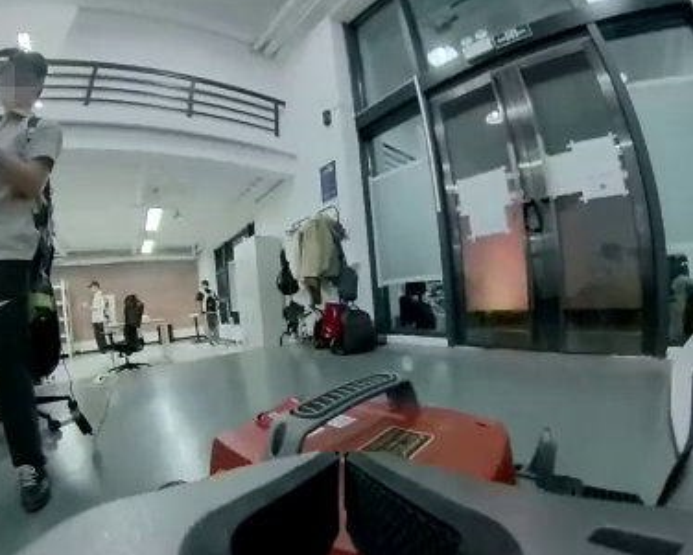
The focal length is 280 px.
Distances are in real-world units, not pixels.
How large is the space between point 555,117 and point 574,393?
6.734ft

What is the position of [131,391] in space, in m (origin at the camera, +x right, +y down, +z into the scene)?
(-1.648, 0.831, 1.671)

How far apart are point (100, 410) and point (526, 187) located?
137.50 inches

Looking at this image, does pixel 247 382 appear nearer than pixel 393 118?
Yes

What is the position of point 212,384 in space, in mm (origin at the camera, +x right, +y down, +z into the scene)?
(-1013, 790, 1857)

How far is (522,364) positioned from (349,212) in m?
2.31

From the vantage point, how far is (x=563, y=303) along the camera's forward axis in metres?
1.85

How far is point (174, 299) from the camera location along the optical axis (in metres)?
6.63

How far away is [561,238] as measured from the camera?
1.85m

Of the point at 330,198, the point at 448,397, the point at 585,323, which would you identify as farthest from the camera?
the point at 330,198

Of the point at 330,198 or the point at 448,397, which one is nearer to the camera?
the point at 448,397

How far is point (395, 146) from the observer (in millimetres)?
3112

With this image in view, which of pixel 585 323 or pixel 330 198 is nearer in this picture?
pixel 585 323

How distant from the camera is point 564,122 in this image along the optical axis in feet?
5.71

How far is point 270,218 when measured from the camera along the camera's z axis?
4584 millimetres

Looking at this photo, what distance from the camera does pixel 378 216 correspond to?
10.742 ft

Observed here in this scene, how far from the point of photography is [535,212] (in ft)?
6.52

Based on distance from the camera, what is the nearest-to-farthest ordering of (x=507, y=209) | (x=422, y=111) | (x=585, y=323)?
1. (x=585, y=323)
2. (x=507, y=209)
3. (x=422, y=111)

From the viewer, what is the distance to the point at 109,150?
2.39 metres

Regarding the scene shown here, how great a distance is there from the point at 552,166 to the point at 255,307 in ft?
12.81

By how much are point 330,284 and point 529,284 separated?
2105 millimetres

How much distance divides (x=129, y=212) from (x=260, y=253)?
9.308ft

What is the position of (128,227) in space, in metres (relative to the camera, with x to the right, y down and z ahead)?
(-4.629, -1.191, 5.020)
